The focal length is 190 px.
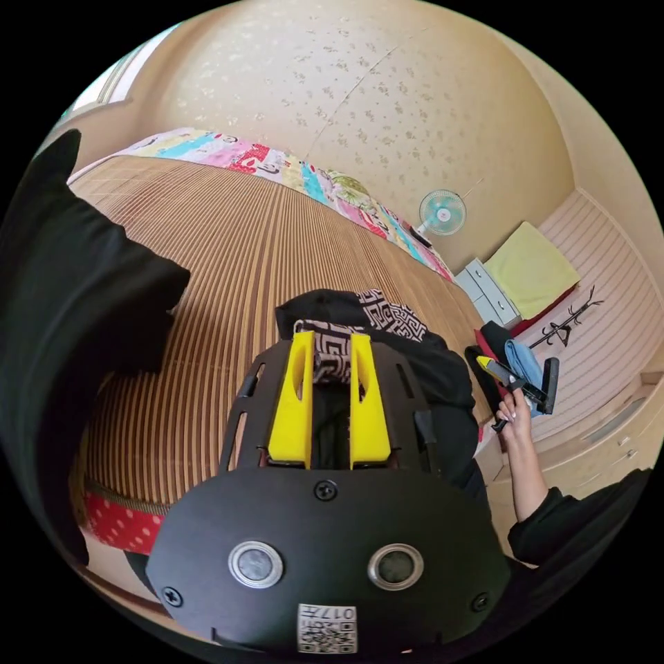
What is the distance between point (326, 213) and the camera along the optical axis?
62.0cm

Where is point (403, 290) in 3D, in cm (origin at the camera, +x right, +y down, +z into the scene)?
(21.9, -15.6, 59.3)

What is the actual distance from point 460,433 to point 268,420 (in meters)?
0.439

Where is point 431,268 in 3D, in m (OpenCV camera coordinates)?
(0.558, -0.412, 1.015)

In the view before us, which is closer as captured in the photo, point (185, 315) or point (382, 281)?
point (185, 315)

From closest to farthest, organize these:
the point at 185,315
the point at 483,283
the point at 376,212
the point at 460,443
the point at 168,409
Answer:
the point at 168,409 → the point at 185,315 → the point at 460,443 → the point at 376,212 → the point at 483,283

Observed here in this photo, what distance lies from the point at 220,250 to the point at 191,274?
7.6cm

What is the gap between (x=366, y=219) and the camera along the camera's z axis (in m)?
0.905

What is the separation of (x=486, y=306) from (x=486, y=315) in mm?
101

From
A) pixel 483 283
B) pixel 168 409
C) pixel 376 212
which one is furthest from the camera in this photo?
pixel 483 283

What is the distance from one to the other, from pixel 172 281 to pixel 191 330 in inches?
2.96

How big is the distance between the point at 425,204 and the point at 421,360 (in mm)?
1461

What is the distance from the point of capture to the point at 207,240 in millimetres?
269

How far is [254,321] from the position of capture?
0.245 m

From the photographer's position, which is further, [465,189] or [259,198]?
[465,189]

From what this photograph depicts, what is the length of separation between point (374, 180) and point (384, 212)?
29.8cm

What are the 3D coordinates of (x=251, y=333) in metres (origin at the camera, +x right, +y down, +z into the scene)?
(-0.107, -0.008, 0.235)

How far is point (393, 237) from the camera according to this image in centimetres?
95.6

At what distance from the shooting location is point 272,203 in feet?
1.503

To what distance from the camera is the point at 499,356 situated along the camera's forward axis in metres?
0.565

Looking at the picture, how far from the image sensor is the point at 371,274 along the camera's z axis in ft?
1.737

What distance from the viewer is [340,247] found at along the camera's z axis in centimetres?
51.9

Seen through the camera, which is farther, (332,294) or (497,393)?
(497,393)
